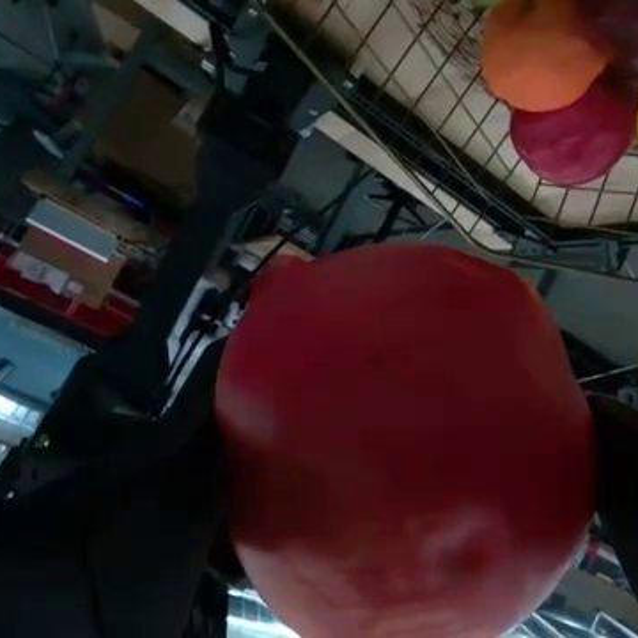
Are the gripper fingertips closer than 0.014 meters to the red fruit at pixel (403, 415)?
no
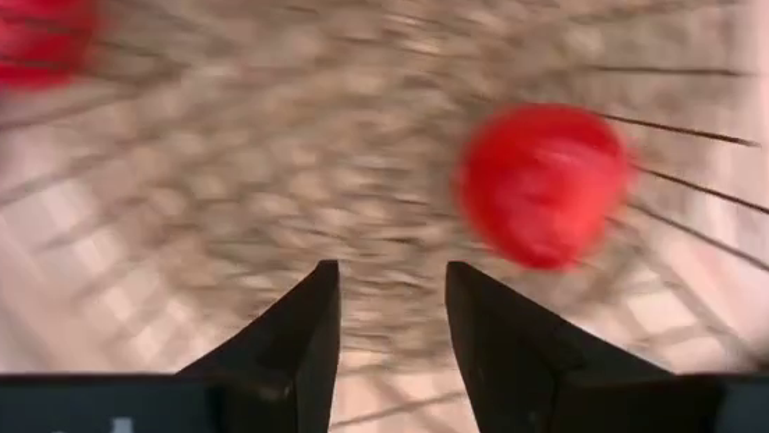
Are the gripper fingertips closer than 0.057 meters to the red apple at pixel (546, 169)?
no
